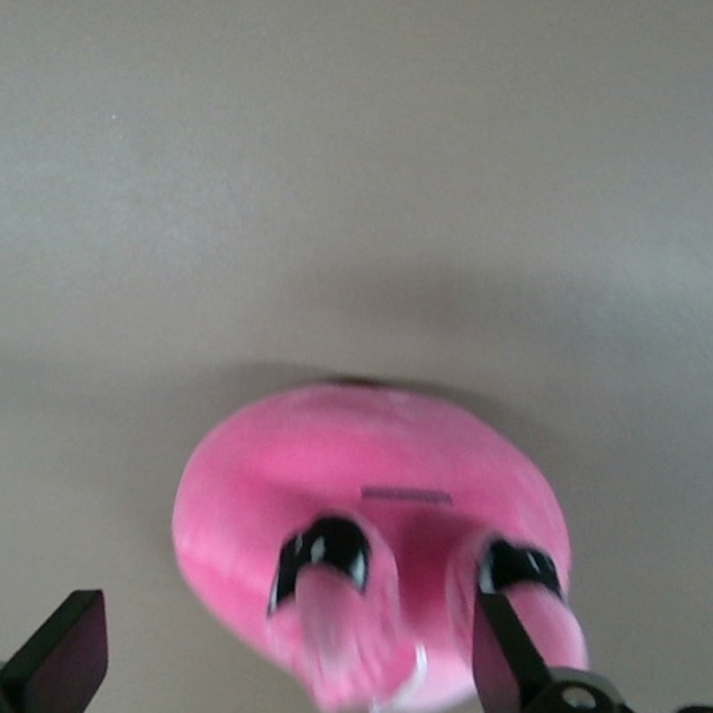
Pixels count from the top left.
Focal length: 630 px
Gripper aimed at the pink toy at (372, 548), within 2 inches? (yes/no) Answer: Yes.
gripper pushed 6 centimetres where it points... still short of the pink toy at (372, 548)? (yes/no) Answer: No.
